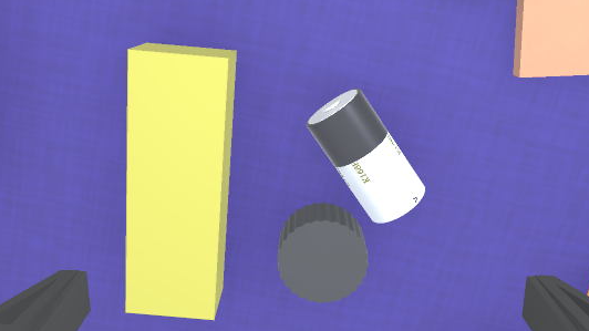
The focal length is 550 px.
Query: In the image from the wrist camera, what shift lines the gripper up on the tile at [581, 12]? (in meters) Answer in JSON. Count right and down as positive.
Result: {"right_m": 0.108, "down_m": -0.055}
Query: In the image from the wrist camera, what shift lines the gripper up on the battery at [367, 156]? (in meters) Answer in JSON. Count right and down as positive.
Result: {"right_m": 0.024, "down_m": -0.002}
Query: In the image from the wrist camera, what shift lines the gripper up on the point at [65, 32]? (in meters) Answer in JSON. Use signs: + is right and down.
Result: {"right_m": -0.100, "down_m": -0.047}
Query: In the image from the wrist camera, what shift lines the gripper up on the point at [20, 43]? (in meters) Answer in JSON. Use signs: + is right and down.
Result: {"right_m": -0.119, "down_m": -0.042}
